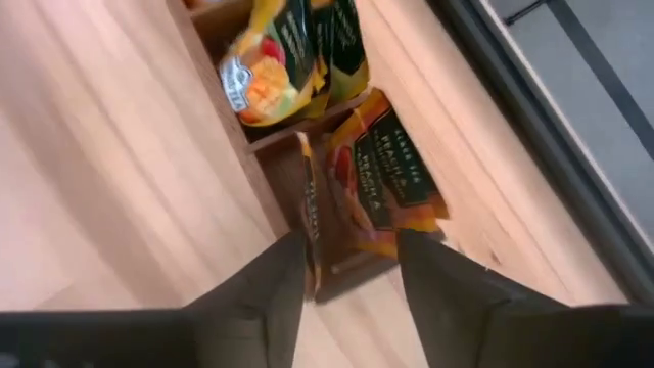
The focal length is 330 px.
Q: How far into the scene is the point at (x=133, y=343), counting from the camera? Report lengths in metres.
A: About 0.035 metres.
Q: Which of the two, the point at (x=204, y=148) or the point at (x=248, y=48), is further from the camera?
A: The point at (x=204, y=148).
Q: Estimate how far the point at (x=99, y=157) lies from the point at (x=204, y=148) in the physical scene. Report lengths in metres.
A: About 0.064 metres.
Q: Depth reading at the point at (x=99, y=157)? Report lengths in metres.
A: About 0.204 metres.
Q: More than 0.13 metres between the camera and the point at (x=367, y=34)? Yes or no?
A: Yes.
Q: Looking at this photo, what's the depth of the point at (x=531, y=233)? Report lengths in metres.
A: About 0.230 metres.
Q: From where this photo was taken, how far away is the point at (x=518, y=31)? Report lengths in metres.
A: About 1.186 metres.
